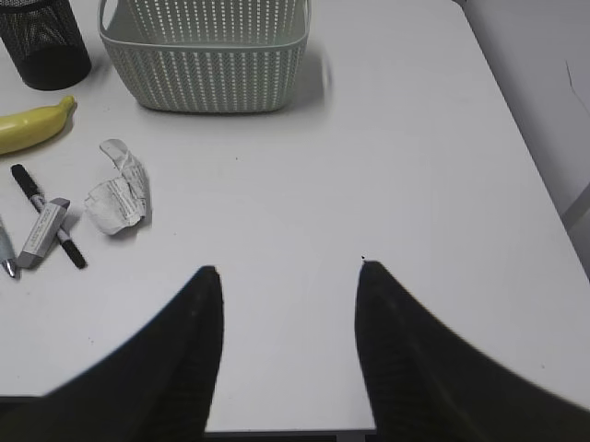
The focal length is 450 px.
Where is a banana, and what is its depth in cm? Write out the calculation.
Pixel: (23, 129)
Edges: (32, 110), (42, 141)
Size in pixels = sqrt((42 - 32)^2 + (141 - 110)^2) = 33 px
Real size ≈ 3.2 cm
Depth = focal length * real size / size in pixels = 450 * 3.2 / 33 = 43.6 cm
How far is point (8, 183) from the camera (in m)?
0.421
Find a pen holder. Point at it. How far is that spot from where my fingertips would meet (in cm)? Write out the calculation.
Where the fingertips would meet: at (292, 298), depth ≈ 12.1 cm
Pen holder: at (40, 32), depth ≈ 46.7 cm
Forward = object depth - fingertip depth = 46.7 - 12.1 = 34.6 cm
Right of the fingertips ≈ -26.2 cm
Down from the fingertips ≈ -20.1 cm
Total distance = sqrt(forward^2 + right^2 + down^2) = sqrt(34.6^2 + (-26.2)^2 + (-20.1)^2) = 47.8 cm
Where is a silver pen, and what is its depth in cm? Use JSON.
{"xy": [6, 252], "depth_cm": 36.6}
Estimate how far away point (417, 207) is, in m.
0.417
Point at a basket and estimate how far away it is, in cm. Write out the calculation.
Pixel: (187, 55)
Edges: (110, 56), (302, 56)
Size in pixels = 302 - 110 = 192 px
Real size ≈ 18.3 cm
Depth = focal length * real size / size in pixels = 450 * 18.3 / 192 = 42.9 cm
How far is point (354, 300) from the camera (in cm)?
35.8
